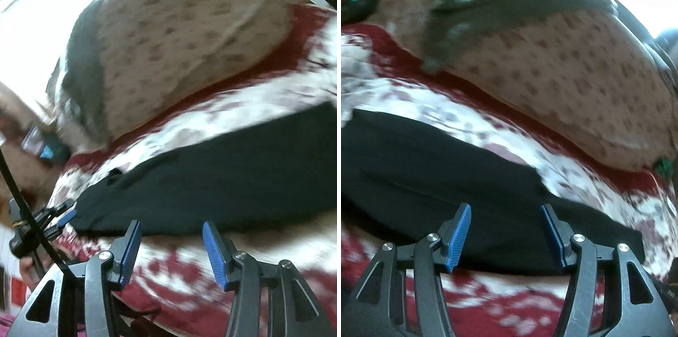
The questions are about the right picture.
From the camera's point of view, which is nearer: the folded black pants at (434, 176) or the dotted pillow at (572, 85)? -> The folded black pants, it seems.
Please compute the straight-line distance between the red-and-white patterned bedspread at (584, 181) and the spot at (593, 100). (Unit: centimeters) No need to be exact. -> I get 28 cm.
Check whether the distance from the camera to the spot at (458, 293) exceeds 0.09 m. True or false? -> true
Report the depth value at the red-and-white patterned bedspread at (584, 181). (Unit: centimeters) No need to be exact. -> About 35 cm.
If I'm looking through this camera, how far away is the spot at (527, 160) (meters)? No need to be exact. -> 0.29 m from the camera.
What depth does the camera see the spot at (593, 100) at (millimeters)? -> It's about 426 mm away.
